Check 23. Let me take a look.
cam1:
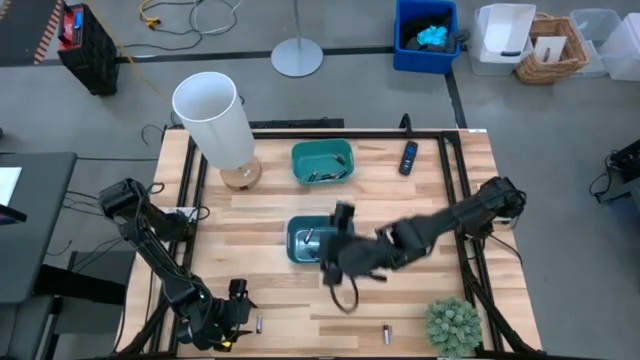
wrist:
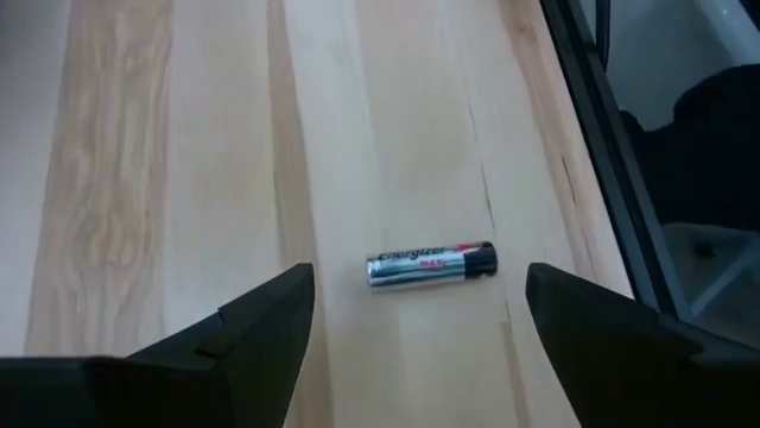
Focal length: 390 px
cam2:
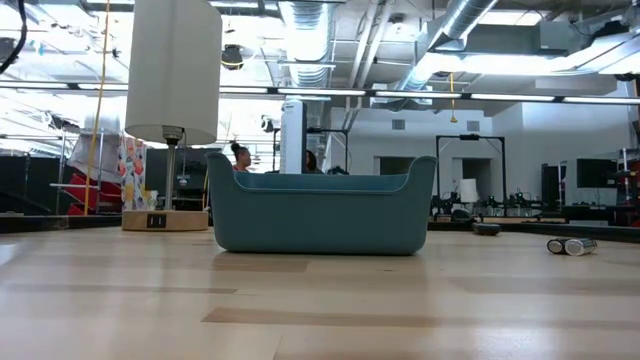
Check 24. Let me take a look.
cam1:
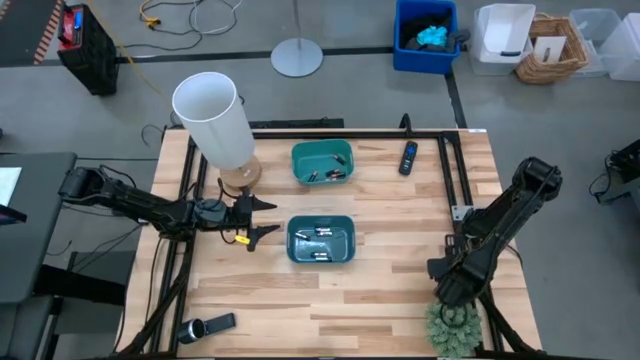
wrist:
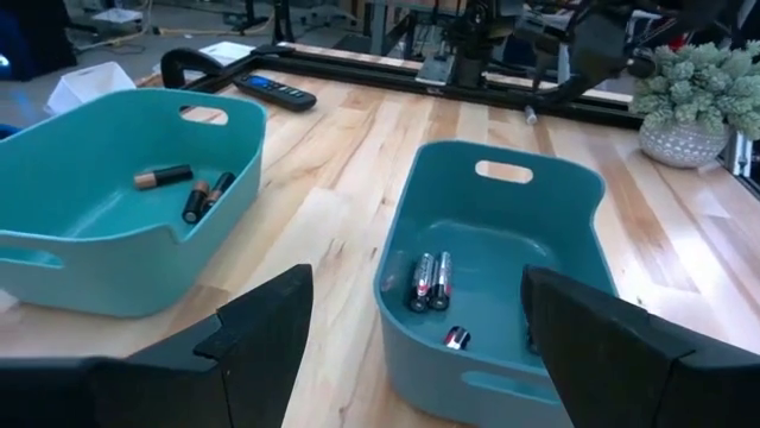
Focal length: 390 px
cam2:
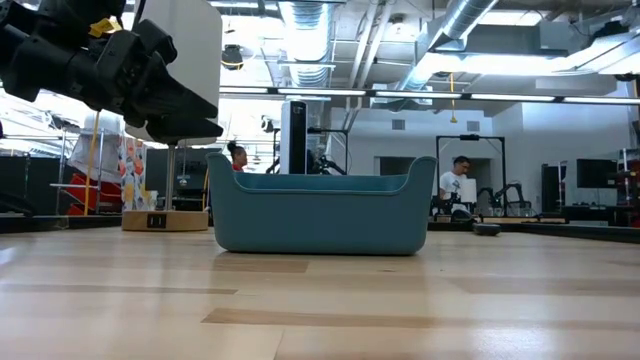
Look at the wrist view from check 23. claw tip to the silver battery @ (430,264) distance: 1.4 inches
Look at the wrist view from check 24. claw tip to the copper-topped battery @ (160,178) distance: 13.2 inches
